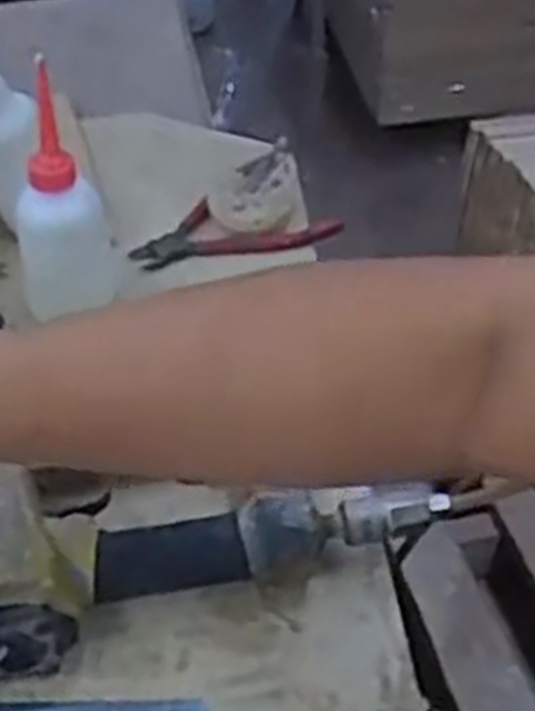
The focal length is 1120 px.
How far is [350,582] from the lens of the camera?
1.984 feet

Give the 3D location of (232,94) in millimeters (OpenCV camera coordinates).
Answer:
(-75, -542, 2391)

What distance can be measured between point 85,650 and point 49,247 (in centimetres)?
26.5

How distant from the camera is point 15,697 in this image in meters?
0.56

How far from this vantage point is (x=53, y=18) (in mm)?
1065

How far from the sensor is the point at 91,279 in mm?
741

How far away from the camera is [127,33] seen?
109.2cm

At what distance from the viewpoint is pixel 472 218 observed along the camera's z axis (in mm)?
1564

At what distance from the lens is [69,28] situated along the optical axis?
1.07 m

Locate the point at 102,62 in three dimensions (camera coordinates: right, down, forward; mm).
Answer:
(-160, -280, 1092)

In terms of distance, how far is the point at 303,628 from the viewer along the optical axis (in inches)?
23.11

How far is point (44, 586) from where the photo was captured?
1.758 ft

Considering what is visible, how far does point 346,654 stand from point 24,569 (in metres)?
0.17

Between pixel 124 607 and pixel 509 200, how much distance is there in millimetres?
986

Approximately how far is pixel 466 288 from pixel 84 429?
0.15 meters

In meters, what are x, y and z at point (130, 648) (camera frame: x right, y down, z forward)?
(-0.072, 0.154, 0.579)

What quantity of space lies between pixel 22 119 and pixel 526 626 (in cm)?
84.3
